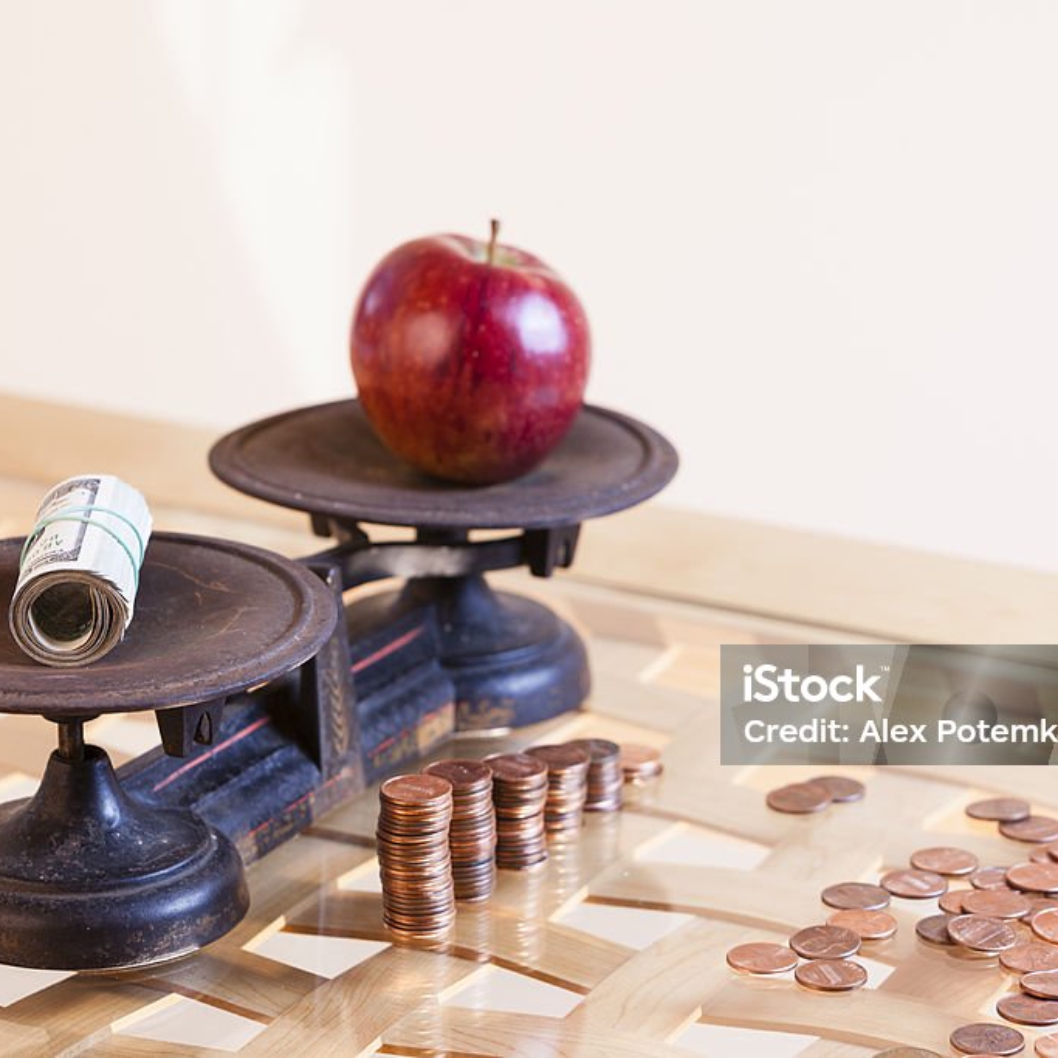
Query: will need to grip the red apple, how wide is it
Answer in centimetres. Roughly is fine.
Result: Approx. 8 centimeters.
Query: Kindly provide the distance between the rolled dollar bill located at (81, 570) and the pile of copper coin located at (415, 855). Answer in centimetres. Roughly is fine.
Result: Approx. 13 centimeters.
Query: Does a 3 centimeters opening suffice to grasp the pile of copper coin located at (415, 855) across its width? Answer yes or no.
Result: Yes.
Query: Please check if the rolled dollar bill's width goes beyond 2 centimeters. Answer yes or no.
Result: Yes.
Query: The length of the pile of copper coin located at (415, 855) is what? Answer in centimetres. Roughly is fine.
Result: Approx. 4 centimeters.
